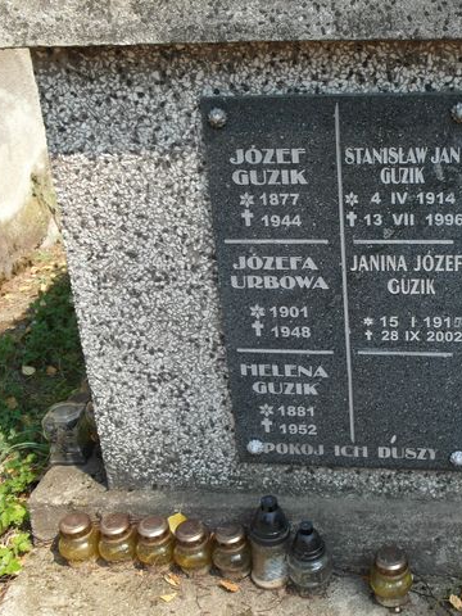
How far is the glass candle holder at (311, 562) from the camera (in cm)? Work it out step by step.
Edges: (309, 521), (309, 595)
Real size ≈ 12.8 cm
Size in the image = 595 - 521 = 74 px
Focal length ≈ 850 px
Distance from the camera = focal length × real size / size in the image = 850 × 12.8 / 74 = 147.0 cm
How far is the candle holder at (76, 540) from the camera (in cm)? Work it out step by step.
Edges: (76, 511), (76, 563)
Real size ≈ 9.4 cm
Size in the image = 563 - 511 = 52 px
Distance from the camera = focal length × real size / size in the image = 850 × 9.4 / 52 = 153.7 cm
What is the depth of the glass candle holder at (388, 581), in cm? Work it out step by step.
Edges: (391, 545), (391, 609)
Real size ≈ 10.6 cm
Size in the image = 609 - 545 = 64 px
Distance from the camera = focal length × real size / size in the image = 850 × 10.6 / 64 = 140.8 cm
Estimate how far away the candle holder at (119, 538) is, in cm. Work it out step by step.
Edges: (116, 512), (116, 564)
Real size ≈ 9.3 cm
Size in the image = 564 - 512 = 52 px
Distance from the camera = focal length × real size / size in the image = 850 × 9.3 / 52 = 152.0 cm
